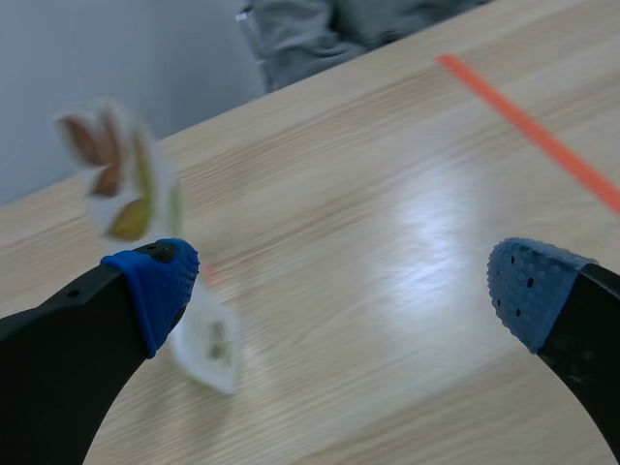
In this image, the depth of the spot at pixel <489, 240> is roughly 33 cm.
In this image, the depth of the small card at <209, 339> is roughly 28 cm.
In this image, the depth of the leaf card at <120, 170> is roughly 23 cm.
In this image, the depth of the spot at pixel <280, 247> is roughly 36 cm.
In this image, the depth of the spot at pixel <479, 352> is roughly 28 cm.
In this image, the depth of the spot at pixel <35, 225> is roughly 45 cm.
